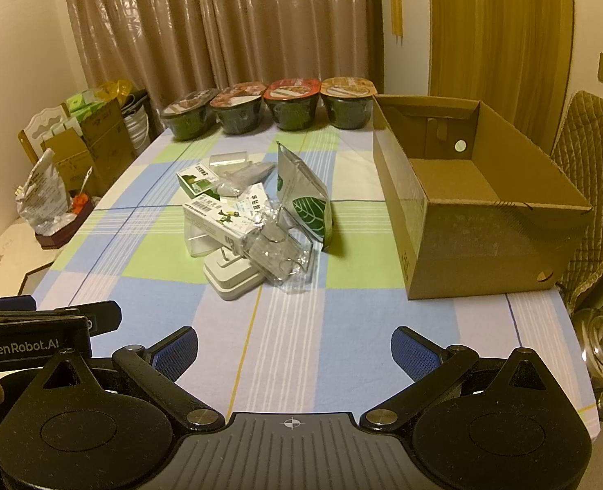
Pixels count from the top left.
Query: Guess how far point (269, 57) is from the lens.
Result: I'd estimate 141.8 centimeters.
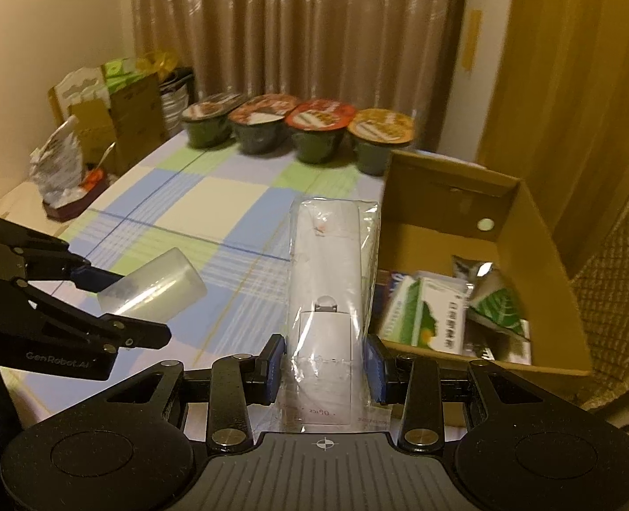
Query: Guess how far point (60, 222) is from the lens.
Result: I'd estimate 96.5 centimeters.
